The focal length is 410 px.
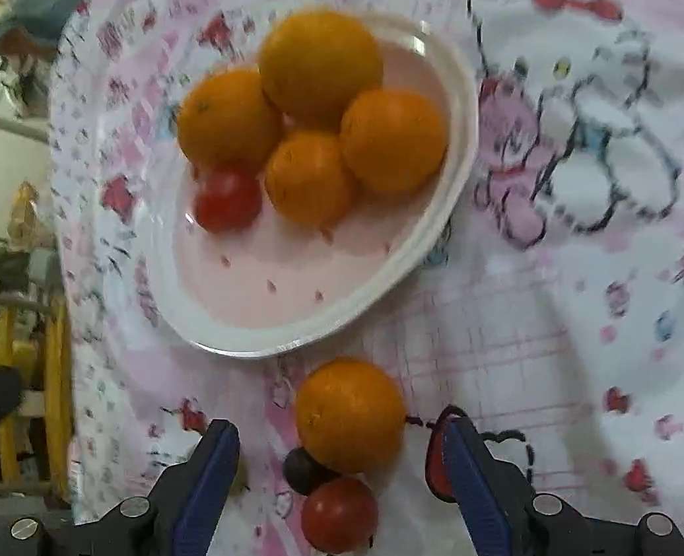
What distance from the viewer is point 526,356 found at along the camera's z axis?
0.407 ft

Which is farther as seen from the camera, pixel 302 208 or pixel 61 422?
pixel 61 422

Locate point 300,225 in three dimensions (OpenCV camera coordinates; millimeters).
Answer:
(-20, -26, 202)

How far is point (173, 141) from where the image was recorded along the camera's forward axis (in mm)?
269

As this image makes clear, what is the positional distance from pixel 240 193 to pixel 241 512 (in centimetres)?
16.5

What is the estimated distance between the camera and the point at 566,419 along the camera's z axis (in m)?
0.111

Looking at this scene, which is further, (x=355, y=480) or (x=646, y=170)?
(x=355, y=480)

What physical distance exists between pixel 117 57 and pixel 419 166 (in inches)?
16.49

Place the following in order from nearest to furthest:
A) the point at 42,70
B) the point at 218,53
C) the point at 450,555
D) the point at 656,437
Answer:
the point at 656,437
the point at 450,555
the point at 218,53
the point at 42,70

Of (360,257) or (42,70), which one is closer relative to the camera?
(360,257)

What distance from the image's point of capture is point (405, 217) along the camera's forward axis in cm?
16.3

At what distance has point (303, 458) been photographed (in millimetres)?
161

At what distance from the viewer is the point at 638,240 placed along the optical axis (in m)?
0.106

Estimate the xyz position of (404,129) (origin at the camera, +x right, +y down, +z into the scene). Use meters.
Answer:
(0.023, -0.055, 0.143)

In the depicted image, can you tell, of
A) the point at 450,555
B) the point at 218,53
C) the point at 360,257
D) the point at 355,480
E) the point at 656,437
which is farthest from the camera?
the point at 218,53

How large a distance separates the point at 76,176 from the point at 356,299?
1.323 feet

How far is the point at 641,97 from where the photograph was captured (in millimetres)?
112

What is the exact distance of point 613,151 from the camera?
116 millimetres

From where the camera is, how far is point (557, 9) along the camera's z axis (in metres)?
0.135

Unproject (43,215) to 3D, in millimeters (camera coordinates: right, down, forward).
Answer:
(-1411, -341, 1554)

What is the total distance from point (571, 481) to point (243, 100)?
8.59 inches

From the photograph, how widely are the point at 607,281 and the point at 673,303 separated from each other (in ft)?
0.079

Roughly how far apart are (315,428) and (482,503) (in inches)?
2.98
